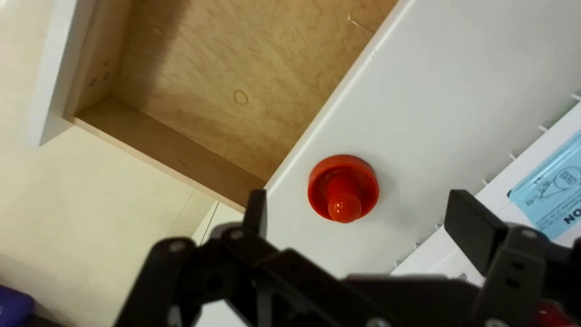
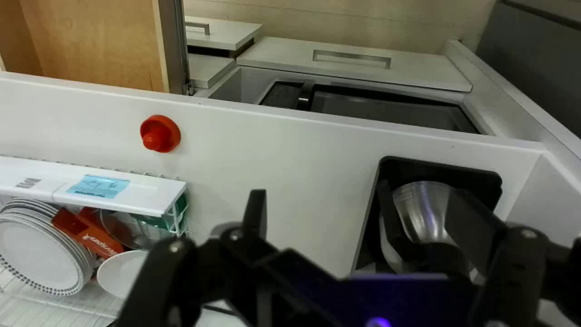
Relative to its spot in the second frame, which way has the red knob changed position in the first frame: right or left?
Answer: right
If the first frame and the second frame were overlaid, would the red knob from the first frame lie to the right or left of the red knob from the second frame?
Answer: right
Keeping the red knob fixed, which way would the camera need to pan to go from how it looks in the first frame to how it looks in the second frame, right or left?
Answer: right
